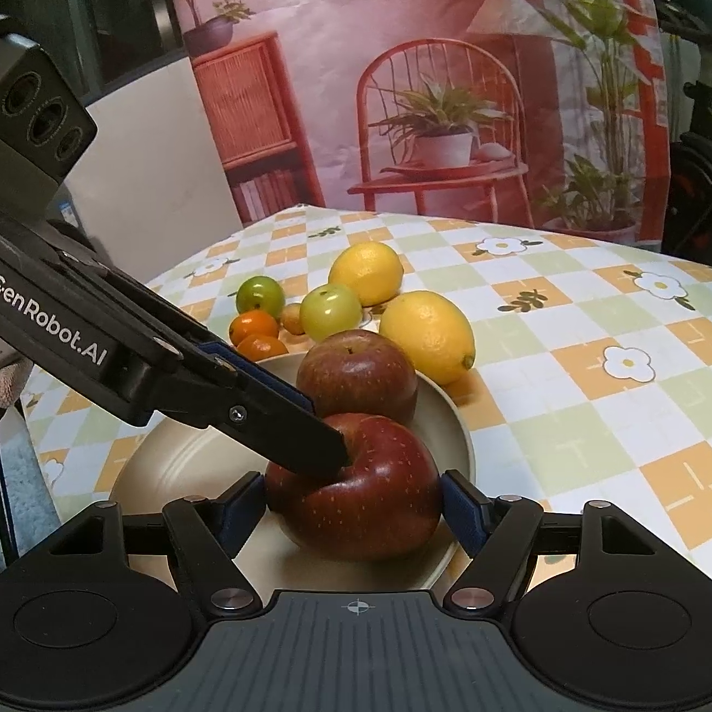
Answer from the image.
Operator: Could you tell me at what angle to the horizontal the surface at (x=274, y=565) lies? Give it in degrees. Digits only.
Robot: 3
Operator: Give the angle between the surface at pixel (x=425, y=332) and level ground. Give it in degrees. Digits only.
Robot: 40
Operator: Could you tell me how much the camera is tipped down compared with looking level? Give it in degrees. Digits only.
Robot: 34
